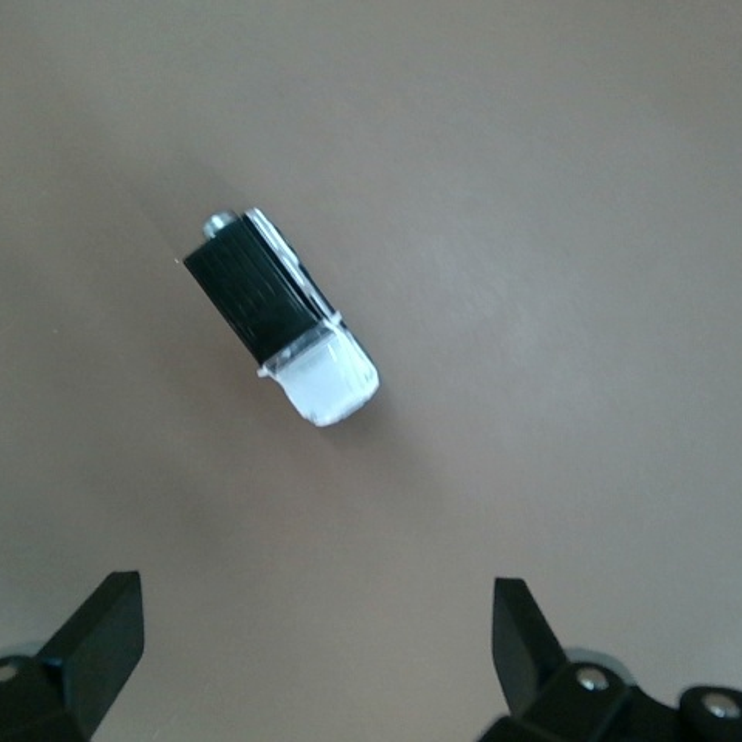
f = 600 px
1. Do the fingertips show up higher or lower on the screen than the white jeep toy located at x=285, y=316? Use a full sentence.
In the image, the fingertips appear lower than the white jeep toy located at x=285, y=316.
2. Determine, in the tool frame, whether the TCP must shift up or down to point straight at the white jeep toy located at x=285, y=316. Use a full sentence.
For pointing at the white jeep toy located at x=285, y=316, the required vertical shift in the end effector's frame is up.
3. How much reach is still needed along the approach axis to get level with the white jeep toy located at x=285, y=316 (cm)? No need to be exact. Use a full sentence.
Moving straight along its axis, the tool tip reaches the level of the white jeep toy located at x=285, y=316 after 16 cm.
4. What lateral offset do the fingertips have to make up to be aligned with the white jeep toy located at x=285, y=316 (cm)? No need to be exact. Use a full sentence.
Centering the tool tip on the white jeep toy located at x=285, y=316 calls for a sideways translation of 3 cm left.
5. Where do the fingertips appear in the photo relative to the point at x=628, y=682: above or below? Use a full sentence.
In the photo, the fingertips are above the point at x=628, y=682.
